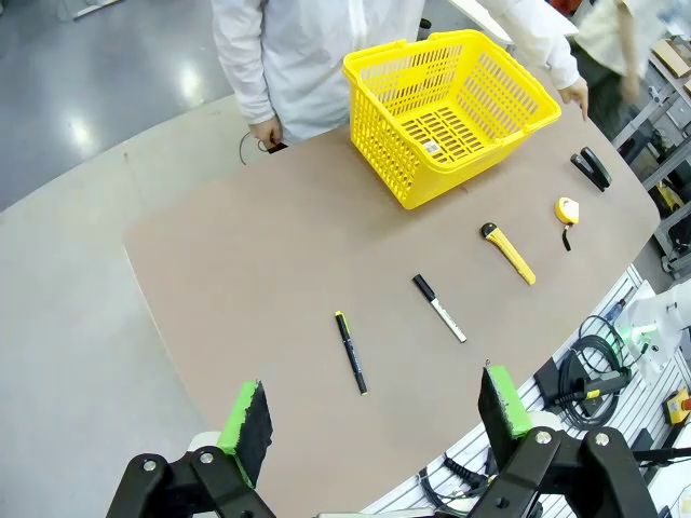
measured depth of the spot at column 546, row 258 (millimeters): 707
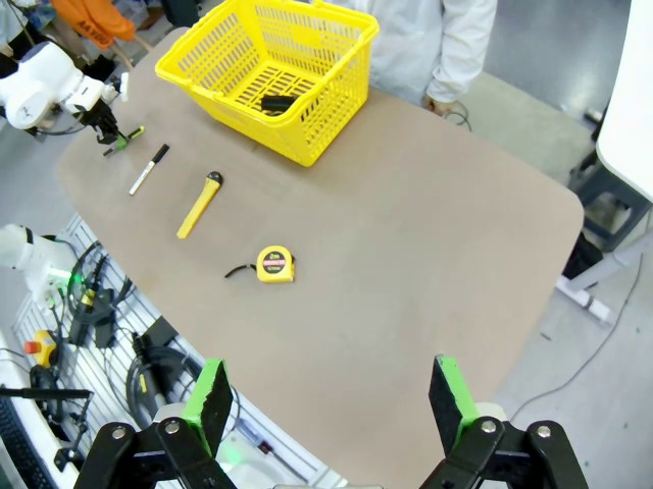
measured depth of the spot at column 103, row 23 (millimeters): 1730
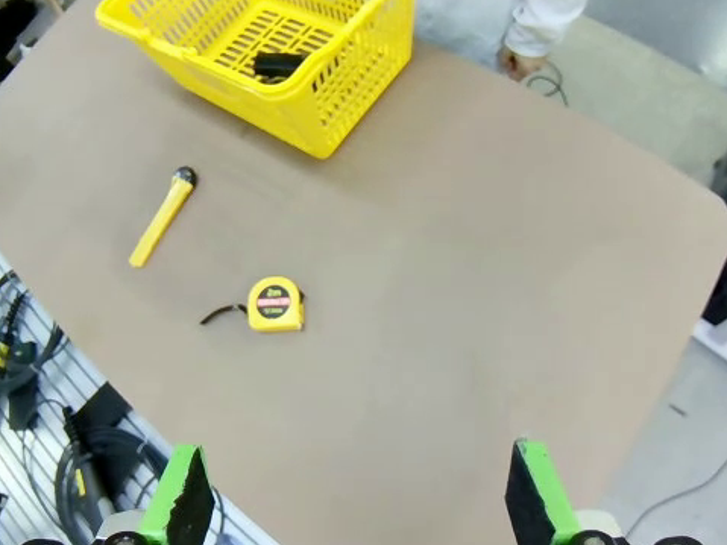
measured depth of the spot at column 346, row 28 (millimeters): 481
